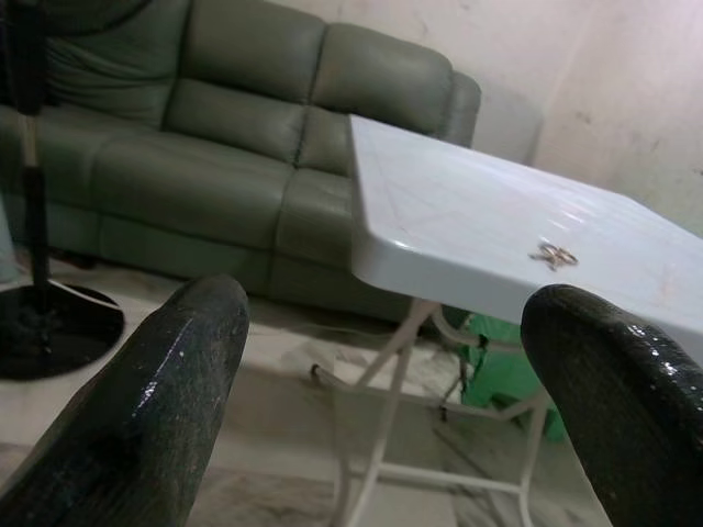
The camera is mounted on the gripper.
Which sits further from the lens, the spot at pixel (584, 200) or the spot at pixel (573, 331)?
The spot at pixel (584, 200).

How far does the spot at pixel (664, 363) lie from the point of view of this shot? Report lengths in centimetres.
6.6 centimeters.

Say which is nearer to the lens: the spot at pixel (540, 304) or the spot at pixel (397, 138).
The spot at pixel (540, 304).

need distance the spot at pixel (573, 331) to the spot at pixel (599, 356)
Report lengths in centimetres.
0.8 centimeters.

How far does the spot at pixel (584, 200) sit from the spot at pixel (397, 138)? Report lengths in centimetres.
36.9 centimeters.

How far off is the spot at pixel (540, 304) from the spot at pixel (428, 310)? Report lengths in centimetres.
66.2 centimeters.

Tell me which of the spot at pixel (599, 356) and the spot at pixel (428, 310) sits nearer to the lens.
The spot at pixel (599, 356).

